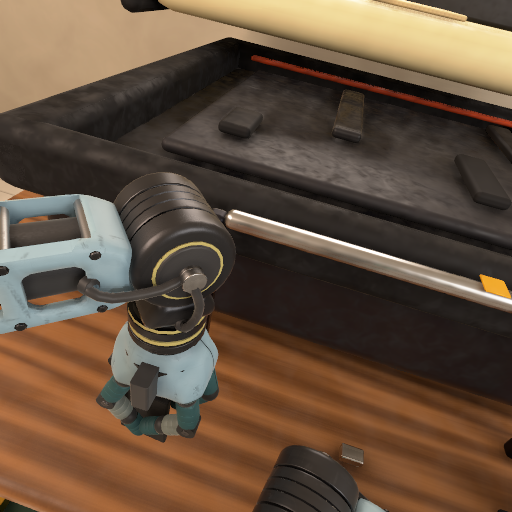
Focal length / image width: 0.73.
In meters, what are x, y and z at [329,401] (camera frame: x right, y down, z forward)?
(0.122, 0.242, 0.631)

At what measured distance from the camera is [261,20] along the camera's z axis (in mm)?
951

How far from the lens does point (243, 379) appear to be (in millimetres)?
634

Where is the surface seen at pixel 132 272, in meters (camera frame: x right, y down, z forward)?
(-0.069, 0.009, 0.212)

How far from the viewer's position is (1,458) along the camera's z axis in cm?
47.9

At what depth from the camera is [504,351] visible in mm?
592

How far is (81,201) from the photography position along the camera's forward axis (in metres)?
0.22

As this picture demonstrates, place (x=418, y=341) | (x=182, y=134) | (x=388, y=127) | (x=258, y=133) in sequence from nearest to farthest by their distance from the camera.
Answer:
1. (x=418, y=341)
2. (x=182, y=134)
3. (x=258, y=133)
4. (x=388, y=127)

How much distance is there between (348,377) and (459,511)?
23.5 centimetres

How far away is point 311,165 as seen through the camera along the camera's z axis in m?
0.76

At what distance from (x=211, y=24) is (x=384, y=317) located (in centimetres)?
182.9

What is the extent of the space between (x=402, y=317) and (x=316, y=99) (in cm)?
81.2

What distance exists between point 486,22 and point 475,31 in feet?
1.70

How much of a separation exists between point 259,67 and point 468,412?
1293mm

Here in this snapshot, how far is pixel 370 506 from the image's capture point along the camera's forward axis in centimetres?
27.5

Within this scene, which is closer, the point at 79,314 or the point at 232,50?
the point at 79,314

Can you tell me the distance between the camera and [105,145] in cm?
55.0

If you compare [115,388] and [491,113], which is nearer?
[115,388]

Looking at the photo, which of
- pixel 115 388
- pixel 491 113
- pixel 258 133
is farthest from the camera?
pixel 491 113

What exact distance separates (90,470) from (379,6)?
1.09 meters

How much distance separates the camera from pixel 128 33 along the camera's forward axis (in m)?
2.00

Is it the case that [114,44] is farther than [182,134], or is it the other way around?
[114,44]

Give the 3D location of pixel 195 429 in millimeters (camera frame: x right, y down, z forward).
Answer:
(-54, 154, 338)
